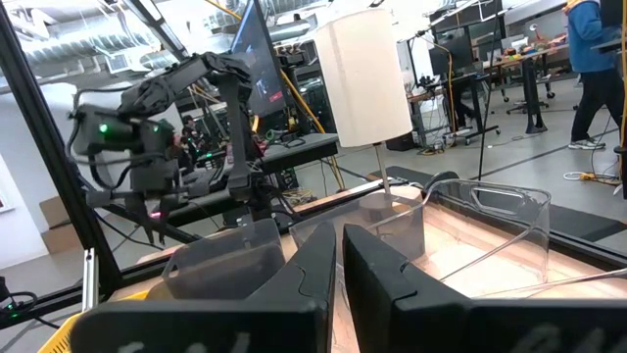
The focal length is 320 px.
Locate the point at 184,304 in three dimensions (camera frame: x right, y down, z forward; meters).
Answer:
(-0.014, 0.014, 0.035)

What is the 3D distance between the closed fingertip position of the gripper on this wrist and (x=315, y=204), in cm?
73.6

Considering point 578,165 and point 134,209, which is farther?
point 578,165

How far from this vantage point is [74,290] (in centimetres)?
72.5

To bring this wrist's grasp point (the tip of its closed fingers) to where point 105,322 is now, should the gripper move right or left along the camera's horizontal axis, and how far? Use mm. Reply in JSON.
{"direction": "left", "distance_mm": 33}

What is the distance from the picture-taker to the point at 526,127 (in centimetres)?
391.9

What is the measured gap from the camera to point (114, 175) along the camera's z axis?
0.501m

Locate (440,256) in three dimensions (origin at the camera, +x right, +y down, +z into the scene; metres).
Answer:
(0.200, 0.122, 0.492)

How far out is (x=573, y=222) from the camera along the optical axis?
1.873 meters

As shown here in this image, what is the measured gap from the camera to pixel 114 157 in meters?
0.503

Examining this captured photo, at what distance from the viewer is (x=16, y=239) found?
13.498 ft

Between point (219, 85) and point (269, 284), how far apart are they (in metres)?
0.725

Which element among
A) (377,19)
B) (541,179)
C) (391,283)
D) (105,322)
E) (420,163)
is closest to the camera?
(105,322)

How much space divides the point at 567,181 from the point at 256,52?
2.523m

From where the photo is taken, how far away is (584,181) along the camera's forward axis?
232.4 cm

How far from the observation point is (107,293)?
0.692 metres

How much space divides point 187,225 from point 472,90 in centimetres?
400.2

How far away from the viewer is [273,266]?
433mm

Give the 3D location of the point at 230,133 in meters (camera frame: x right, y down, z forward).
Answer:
(-0.183, -0.100, 0.720)

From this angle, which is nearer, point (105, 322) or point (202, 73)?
point (105, 322)

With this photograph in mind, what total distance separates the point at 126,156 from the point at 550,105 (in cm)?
557.3

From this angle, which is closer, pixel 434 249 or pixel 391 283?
pixel 391 283

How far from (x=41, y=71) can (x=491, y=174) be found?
5.675 meters

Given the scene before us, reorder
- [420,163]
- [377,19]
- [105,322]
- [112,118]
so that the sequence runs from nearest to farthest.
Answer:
[105,322], [112,118], [377,19], [420,163]

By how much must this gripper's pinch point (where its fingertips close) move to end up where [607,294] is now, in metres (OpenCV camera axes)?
(0.305, 0.106, 0.226)

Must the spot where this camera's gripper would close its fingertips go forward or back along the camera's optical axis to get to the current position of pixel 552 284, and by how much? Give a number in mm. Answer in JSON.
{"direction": "forward", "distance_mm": 250}

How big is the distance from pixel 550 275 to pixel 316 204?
21.06 inches
